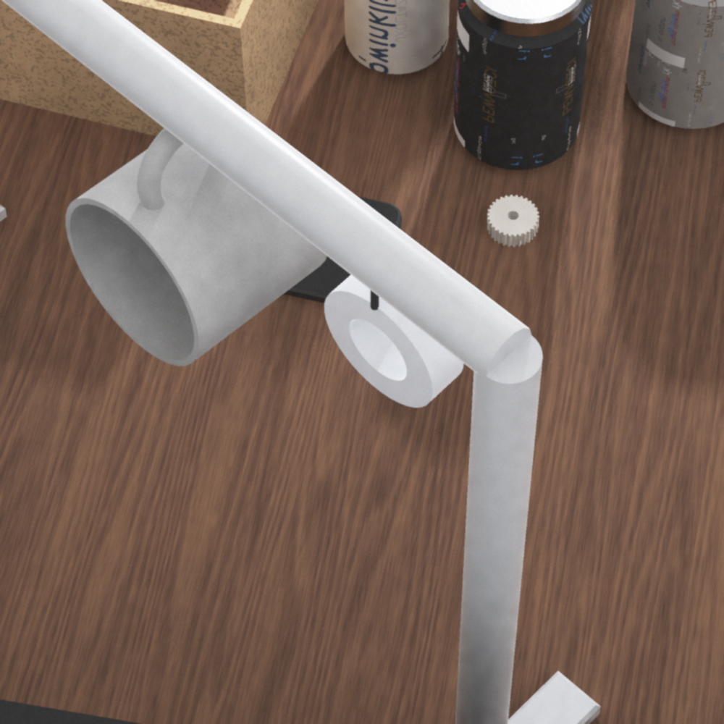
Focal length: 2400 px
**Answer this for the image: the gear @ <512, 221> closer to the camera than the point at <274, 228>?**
No.

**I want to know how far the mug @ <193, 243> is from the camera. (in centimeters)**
I'd say 100 cm.

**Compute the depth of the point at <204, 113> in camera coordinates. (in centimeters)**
Roughly 95 cm.

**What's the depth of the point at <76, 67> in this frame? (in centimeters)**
The depth is 145 cm.

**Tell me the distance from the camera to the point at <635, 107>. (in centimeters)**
Somewhere near 150 cm.

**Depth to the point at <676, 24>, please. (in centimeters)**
It's roughly 141 cm from the lens.

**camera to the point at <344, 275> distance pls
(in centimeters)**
Close to 142 cm.

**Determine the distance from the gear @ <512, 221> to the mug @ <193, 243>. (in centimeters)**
I'd say 46 cm.

